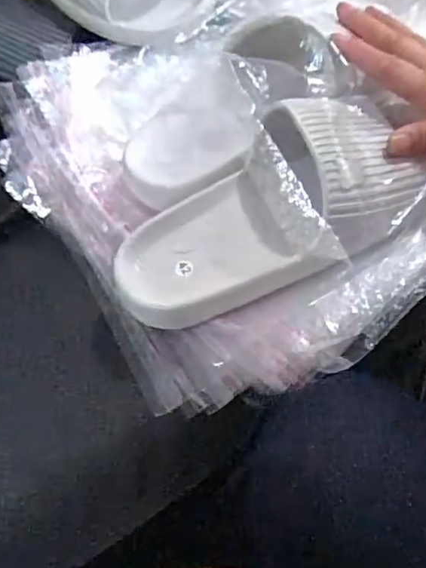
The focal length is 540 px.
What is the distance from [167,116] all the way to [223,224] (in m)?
0.11

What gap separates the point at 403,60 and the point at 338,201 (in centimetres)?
12.3

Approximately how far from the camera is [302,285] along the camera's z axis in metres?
0.37

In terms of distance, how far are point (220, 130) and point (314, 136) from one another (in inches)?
4.31

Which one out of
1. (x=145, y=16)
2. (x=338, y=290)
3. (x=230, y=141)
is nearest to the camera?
(x=338, y=290)

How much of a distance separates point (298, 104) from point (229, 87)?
105 millimetres

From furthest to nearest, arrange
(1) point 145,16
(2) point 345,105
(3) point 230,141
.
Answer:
(1) point 145,16 > (3) point 230,141 > (2) point 345,105

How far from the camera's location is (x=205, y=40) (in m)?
0.49

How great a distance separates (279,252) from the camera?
0.38m

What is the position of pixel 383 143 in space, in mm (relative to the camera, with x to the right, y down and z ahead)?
(125, -99, 387)

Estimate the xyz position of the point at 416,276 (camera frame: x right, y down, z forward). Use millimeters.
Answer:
(147, -6, 369)

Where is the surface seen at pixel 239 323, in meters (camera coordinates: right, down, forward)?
(0.021, 0.028, 0.367)

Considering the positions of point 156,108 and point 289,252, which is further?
point 156,108

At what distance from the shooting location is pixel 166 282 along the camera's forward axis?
388mm

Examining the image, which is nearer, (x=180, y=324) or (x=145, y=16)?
(x=180, y=324)

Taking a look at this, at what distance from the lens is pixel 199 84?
48.5 cm

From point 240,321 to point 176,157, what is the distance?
149mm

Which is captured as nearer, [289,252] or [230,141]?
[289,252]

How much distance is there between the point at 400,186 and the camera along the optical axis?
37.2 cm

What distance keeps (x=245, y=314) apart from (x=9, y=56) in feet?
0.90

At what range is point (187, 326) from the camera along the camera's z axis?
1.250 feet

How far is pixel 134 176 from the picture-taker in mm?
433

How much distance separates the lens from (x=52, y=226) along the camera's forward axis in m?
0.46
